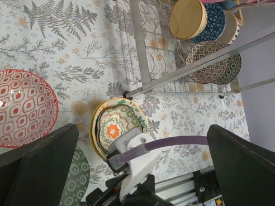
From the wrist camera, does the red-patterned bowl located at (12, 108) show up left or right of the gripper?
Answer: From what I can see, left.
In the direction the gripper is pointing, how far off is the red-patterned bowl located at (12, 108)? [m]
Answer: Looks like 0.14 m.
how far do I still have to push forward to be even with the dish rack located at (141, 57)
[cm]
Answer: Approximately 30 cm.
